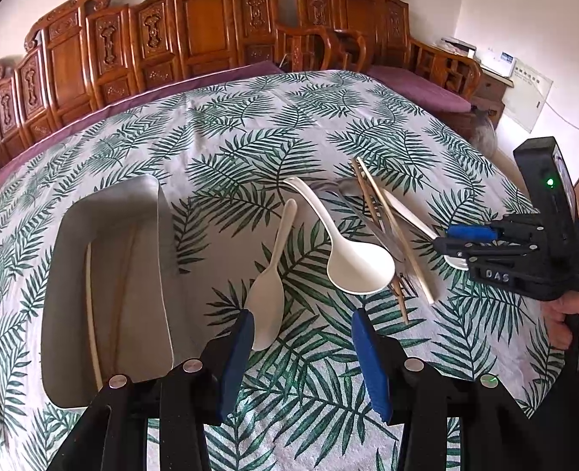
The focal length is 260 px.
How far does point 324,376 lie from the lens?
0.170 meters

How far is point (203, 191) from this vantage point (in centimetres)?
29.5

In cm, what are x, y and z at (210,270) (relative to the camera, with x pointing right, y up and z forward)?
(-7.2, -3.1, 22.8)

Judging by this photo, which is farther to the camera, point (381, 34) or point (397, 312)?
point (381, 34)

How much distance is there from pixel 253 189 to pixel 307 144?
0.122 metres

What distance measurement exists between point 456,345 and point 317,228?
174 mm

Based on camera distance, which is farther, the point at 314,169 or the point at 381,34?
the point at 381,34

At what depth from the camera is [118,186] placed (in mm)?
229

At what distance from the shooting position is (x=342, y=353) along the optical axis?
18.1 cm

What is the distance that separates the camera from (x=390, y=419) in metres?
0.059

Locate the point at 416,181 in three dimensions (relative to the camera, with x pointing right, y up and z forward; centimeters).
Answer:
(17.0, 7.5, 31.9)

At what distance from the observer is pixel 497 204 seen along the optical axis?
0.987ft

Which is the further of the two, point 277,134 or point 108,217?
point 277,134

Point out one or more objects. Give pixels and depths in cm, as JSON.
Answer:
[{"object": "big white ladle spoon", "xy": [358, 265], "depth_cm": 21.8}, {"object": "pale chopstick", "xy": [90, 314], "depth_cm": 18.9}, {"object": "small white spoon", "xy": [268, 284], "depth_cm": 20.4}, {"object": "grey tray", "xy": [108, 284], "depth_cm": 21.3}]

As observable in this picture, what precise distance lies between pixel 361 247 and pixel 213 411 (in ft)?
0.625

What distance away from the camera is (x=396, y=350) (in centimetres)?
8.3

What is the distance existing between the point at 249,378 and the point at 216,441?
0.056 metres

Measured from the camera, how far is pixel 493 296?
20.6cm
